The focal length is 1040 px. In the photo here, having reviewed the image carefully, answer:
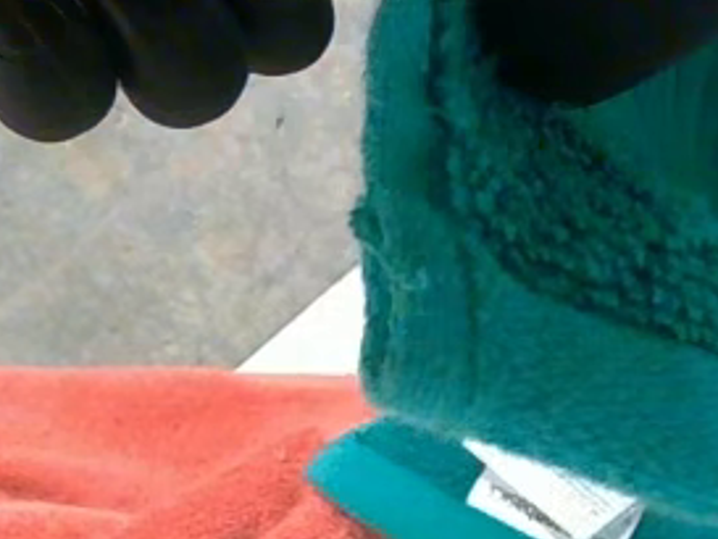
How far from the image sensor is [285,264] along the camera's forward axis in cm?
63.2

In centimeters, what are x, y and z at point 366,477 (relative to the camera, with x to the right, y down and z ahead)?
(0.2, 6.2, 32.3)

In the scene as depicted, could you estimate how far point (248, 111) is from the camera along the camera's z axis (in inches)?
23.77

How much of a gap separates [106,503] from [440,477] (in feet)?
0.430

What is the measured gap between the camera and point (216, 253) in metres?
0.621

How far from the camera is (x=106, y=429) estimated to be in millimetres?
433

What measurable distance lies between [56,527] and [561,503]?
16.1cm

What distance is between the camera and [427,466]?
1.060 feet

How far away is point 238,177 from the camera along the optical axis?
0.612m

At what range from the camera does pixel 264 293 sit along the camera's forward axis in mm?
634

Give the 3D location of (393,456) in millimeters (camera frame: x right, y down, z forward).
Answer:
(10, 56, 327)

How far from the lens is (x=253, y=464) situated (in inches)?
12.95

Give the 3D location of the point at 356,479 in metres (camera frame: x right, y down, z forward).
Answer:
(-0.001, 0.063, 0.323)

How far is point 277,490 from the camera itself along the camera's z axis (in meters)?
0.325
